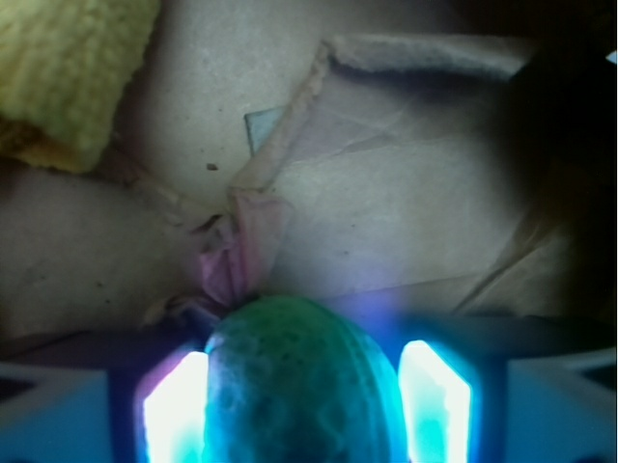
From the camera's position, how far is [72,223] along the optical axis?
58 mm

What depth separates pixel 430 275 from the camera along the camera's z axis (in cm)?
6.5

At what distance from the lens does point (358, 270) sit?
64mm

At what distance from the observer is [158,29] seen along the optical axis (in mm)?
55

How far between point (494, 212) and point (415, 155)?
0.068ft

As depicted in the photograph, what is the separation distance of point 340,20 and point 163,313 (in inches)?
2.54

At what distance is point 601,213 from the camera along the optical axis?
6.1 centimetres

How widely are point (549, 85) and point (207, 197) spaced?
2.90 inches

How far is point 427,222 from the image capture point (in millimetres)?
63

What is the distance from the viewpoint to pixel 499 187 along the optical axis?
6.3 cm

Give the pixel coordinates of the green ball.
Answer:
[299,385]

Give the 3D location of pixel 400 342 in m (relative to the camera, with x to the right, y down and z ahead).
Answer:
(0.023, 0.023, 0.067)

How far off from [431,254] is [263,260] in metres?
0.034

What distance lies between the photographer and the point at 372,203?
6.2cm

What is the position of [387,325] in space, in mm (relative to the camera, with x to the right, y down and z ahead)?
(20, 19, 66)
